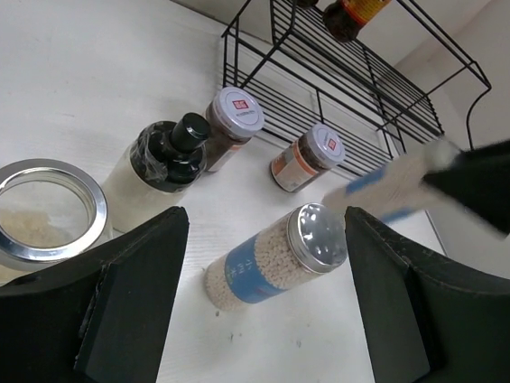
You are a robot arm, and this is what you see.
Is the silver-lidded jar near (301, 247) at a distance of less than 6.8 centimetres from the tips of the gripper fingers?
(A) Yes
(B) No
(B) No
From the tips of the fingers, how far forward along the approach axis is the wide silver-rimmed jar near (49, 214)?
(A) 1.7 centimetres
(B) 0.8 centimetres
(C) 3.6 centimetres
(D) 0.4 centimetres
(C) 3.6 centimetres
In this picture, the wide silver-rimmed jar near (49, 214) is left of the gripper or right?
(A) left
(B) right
(A) left
